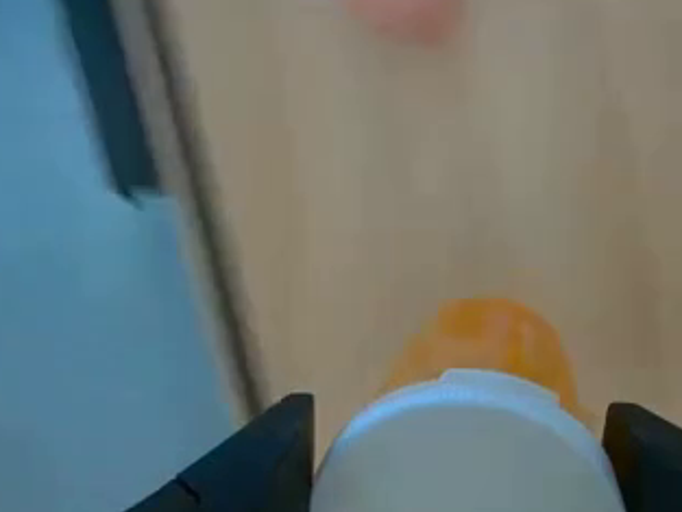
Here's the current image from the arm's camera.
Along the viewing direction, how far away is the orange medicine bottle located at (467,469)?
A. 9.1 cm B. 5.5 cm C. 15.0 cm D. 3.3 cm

A. 9.1 cm

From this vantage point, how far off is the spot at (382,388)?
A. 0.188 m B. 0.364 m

A. 0.188 m

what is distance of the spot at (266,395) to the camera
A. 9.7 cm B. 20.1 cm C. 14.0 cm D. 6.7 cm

B. 20.1 cm

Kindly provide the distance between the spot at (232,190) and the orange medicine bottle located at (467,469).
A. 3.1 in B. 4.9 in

B. 4.9 in

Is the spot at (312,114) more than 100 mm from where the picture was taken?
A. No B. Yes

B. Yes

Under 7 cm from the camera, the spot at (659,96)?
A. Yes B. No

B. No

